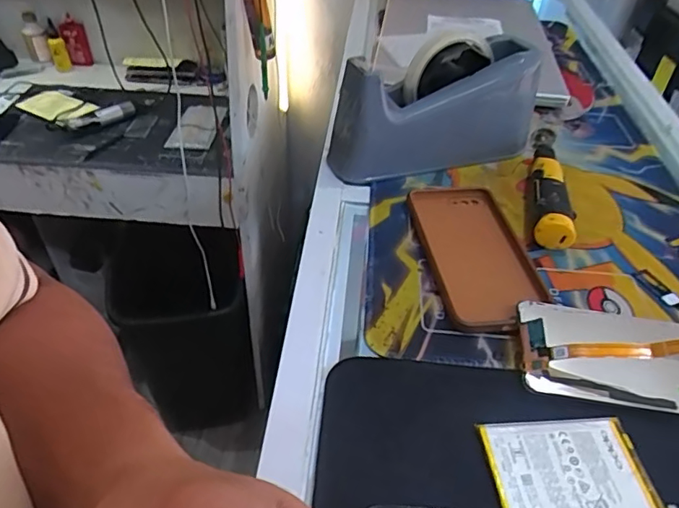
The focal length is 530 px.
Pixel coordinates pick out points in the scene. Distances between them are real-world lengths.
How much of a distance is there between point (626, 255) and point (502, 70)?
196mm

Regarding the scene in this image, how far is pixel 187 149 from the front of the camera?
1.03m

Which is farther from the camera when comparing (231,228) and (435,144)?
(231,228)

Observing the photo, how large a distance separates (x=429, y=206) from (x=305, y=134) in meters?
1.08

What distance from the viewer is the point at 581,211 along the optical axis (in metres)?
0.48

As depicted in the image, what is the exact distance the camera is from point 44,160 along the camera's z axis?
1.00 metres

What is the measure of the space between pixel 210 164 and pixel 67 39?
0.54 meters

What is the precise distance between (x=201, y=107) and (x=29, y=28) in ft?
1.50

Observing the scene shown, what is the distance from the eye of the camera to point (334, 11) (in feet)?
3.79

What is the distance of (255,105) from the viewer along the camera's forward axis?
1026 millimetres

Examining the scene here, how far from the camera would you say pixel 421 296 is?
39.1 cm

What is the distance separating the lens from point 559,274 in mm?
415

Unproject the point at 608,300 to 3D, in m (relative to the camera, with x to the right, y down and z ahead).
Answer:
(0.198, 0.034, 0.394)

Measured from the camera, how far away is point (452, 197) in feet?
1.57

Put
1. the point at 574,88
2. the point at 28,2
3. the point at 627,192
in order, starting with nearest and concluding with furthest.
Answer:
the point at 627,192
the point at 574,88
the point at 28,2

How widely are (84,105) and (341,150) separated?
86.3cm

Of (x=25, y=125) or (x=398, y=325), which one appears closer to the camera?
(x=398, y=325)

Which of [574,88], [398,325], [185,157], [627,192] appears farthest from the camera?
[185,157]

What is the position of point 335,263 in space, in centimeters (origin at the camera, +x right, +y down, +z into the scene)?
(-0.3, 0.8, 42.2)

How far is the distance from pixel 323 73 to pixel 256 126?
340mm

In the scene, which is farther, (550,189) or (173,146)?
(173,146)

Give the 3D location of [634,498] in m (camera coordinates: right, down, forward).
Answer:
(0.157, 0.131, 0.285)

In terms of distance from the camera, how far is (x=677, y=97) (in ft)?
3.09
